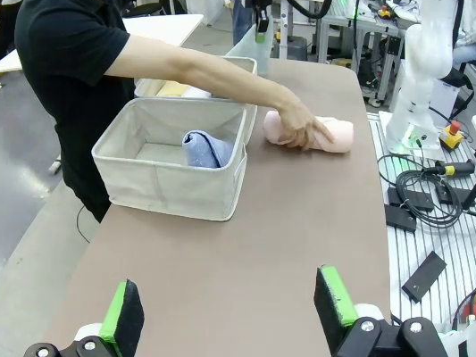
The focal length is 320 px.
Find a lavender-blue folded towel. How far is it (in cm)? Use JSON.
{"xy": [205, 147], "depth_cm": 56.0}
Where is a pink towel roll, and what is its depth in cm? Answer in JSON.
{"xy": [341, 136], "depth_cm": 69.9}
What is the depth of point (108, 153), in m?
0.672
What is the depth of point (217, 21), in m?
3.993
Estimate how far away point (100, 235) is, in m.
0.652
